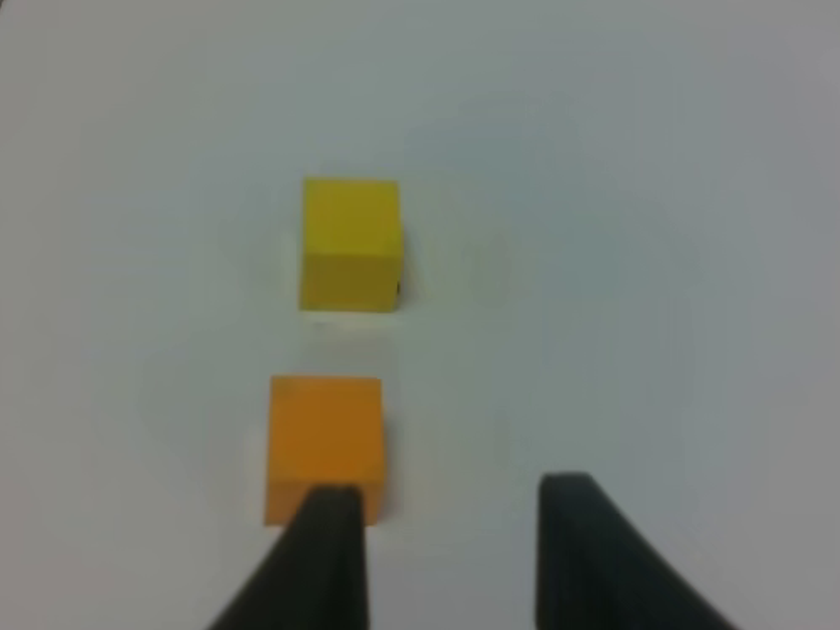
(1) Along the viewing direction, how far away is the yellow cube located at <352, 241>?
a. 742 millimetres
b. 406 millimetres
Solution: b
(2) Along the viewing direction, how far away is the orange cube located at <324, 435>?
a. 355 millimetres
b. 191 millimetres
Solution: a
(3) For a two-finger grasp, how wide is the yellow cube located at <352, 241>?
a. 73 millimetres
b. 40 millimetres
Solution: b
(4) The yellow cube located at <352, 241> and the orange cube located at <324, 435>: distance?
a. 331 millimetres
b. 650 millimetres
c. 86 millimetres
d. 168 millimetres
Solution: c
